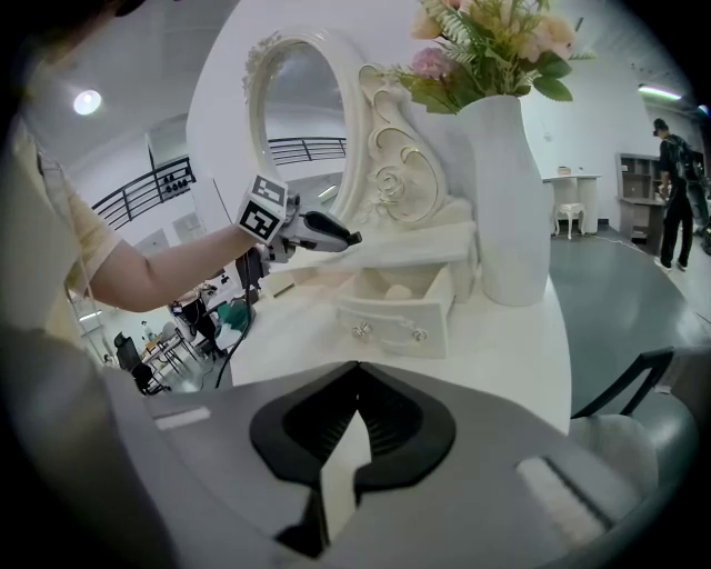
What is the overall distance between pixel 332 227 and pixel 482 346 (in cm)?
30.6

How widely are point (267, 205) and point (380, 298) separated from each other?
231mm

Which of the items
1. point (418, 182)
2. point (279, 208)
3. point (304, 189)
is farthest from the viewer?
point (304, 189)

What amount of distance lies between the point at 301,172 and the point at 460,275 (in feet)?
15.08

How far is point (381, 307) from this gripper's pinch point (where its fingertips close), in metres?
0.07

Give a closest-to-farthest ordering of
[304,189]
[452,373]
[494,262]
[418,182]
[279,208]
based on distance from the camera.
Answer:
[452,373] → [494,262] → [279,208] → [418,182] → [304,189]

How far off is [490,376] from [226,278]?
9.695 feet

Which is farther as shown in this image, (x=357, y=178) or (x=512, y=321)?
(x=357, y=178)

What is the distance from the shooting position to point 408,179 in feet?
0.86

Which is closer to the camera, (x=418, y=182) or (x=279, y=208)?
(x=279, y=208)

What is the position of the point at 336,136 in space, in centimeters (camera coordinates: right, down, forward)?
(-60.3, -379.6, 359.8)

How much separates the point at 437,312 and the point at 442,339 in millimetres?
33

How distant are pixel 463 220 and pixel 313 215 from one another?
269mm

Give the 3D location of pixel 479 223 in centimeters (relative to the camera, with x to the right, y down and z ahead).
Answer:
(15.6, -7.3, 18.5)

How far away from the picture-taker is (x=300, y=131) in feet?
10.89

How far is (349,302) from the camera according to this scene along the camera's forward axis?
195 millimetres

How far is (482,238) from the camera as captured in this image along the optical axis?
0.18 meters

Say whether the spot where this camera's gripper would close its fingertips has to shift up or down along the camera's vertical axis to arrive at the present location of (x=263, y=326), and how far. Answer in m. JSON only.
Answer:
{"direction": "down", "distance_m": 0.069}

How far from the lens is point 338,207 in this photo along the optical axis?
39.2cm

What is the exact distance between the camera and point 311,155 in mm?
3625

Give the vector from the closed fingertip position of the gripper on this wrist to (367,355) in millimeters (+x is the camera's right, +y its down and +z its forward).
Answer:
(18, 44, 100)

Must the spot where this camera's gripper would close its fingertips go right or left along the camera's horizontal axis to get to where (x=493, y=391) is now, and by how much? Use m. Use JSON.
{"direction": "right", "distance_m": 0.123}

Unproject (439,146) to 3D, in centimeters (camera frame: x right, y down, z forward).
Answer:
(14.0, -23.4, 23.0)

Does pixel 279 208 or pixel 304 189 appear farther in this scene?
pixel 304 189

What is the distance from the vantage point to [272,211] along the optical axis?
210 millimetres

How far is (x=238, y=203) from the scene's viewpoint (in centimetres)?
103.0

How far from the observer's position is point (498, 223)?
15.3cm
